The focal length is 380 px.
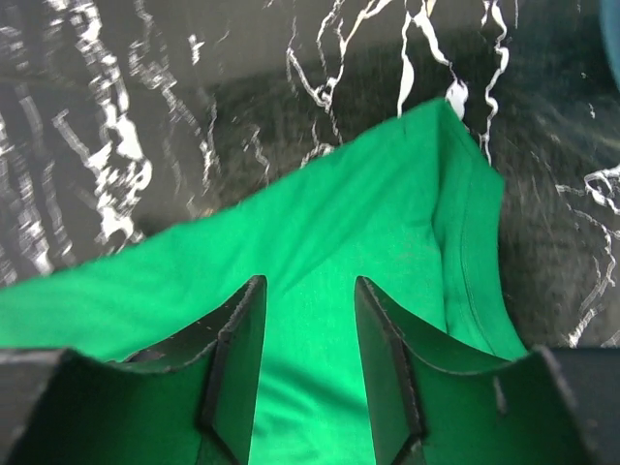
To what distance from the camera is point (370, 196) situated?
224 mm

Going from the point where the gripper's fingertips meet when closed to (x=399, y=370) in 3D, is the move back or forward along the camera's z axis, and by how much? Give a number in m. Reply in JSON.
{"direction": "back", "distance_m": 0.076}

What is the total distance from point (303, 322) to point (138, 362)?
0.650 feet

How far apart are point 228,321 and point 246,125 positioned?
0.171 metres

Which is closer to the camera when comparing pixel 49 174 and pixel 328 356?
pixel 328 356

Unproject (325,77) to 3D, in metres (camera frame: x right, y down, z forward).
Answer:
(0.007, -0.091, 0.217)

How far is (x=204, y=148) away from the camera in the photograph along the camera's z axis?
10.03 inches

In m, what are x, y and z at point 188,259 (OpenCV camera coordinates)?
(-0.092, 0.016, 0.278)

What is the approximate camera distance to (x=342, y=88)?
0.708 ft

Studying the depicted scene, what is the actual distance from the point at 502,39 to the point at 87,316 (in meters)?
0.367

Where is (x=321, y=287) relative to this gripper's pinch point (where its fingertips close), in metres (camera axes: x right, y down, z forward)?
(0.007, 0.014, 0.102)

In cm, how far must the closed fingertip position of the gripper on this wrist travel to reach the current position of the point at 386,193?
9.4

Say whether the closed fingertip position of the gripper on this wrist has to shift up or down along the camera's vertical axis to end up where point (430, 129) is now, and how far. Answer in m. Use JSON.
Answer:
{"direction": "up", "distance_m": 0.077}

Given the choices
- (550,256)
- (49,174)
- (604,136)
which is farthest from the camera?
(49,174)

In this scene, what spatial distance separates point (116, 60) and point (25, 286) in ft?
0.767

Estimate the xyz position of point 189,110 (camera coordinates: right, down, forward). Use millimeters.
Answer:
(-82, -83, 250)

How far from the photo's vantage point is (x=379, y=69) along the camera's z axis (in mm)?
207

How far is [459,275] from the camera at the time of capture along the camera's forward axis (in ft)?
0.723

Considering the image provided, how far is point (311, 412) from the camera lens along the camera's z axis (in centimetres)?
28.8

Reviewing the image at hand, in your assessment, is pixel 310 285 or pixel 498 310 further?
pixel 310 285

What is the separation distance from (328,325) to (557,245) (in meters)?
0.144

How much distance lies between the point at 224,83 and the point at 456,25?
137mm

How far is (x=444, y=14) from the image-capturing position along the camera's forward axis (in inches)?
7.48

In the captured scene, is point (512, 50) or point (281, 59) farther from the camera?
point (281, 59)

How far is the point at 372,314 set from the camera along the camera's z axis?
0.106 metres

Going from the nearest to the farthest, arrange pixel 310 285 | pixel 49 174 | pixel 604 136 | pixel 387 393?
pixel 387 393, pixel 604 136, pixel 310 285, pixel 49 174

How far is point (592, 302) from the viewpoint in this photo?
20.7 centimetres
